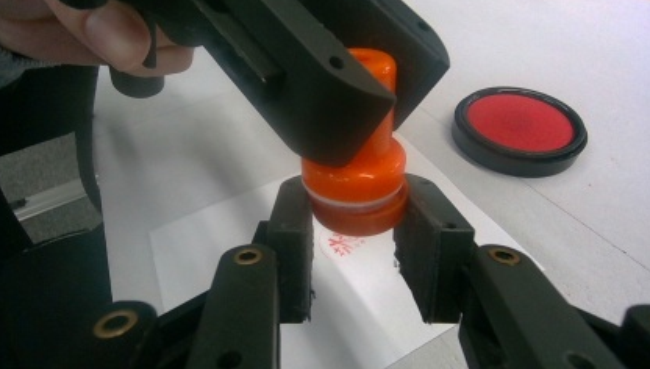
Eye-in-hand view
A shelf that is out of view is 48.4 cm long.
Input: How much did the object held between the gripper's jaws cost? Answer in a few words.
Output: Can't tell from the photo.
Input: What distance is the point at (521, 143) from the camera at?
Output: 179 mm
Input: Looking at this photo, what's the depth of the point at (117, 111)?
Output: 242 mm
Input: Could you figure out which of the point at (267, 154) and the red imprint @ (342, 244) is farther away?
Output: the point at (267, 154)
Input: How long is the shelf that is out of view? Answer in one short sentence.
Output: The shelf is 48.4 cm long.
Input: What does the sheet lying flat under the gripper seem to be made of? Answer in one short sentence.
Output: It seems to be made of paper.
Input: Work out how far the point at (183, 260) is from the camera's viewpoint.
Output: 156 mm
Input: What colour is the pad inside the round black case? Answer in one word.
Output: Red
